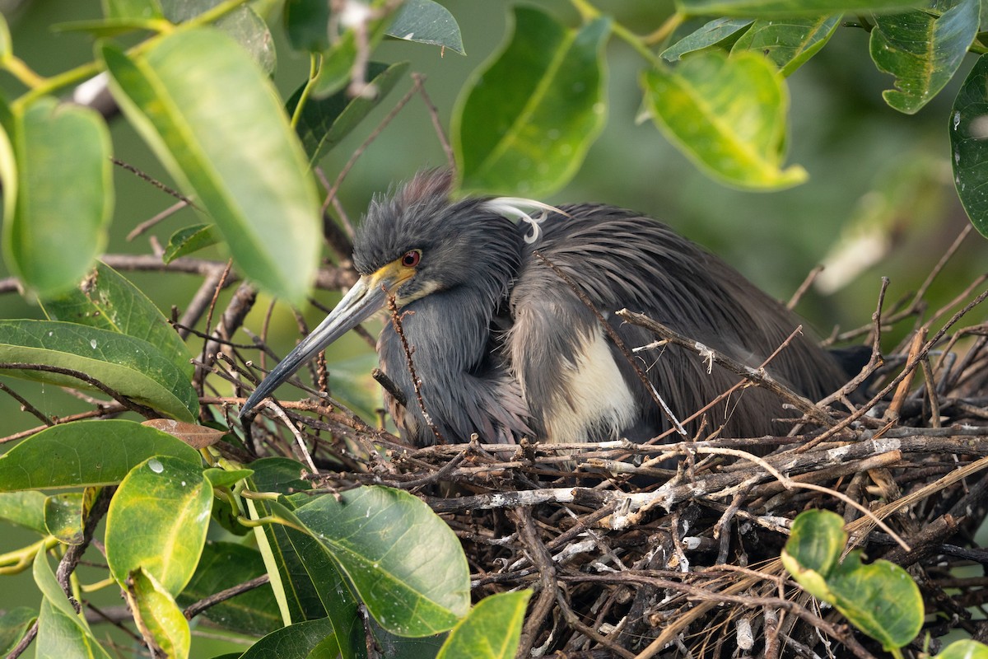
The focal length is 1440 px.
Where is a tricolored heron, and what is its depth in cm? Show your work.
Position in the image: (547, 329)
Endpoints: (349, 295), (843, 373)
Span in the image = sqrt((843 - 349)^2 + (373 - 295)^2) = 500 px
True span: about 27.6 cm
Depth = focal length * true span / span in the image = 1440 * 27.6 / 500 = 79.5 cm
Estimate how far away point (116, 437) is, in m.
0.606
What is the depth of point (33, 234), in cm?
45.5
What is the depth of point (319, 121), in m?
0.686
